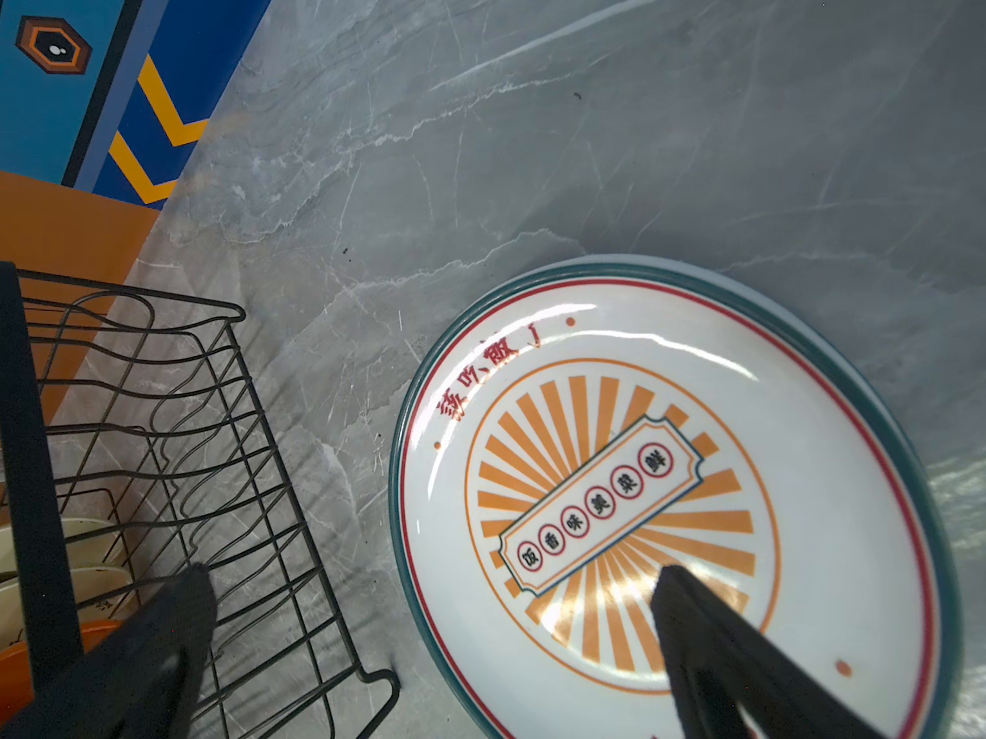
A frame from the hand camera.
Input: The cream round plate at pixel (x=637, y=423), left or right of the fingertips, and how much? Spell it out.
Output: right: three inches
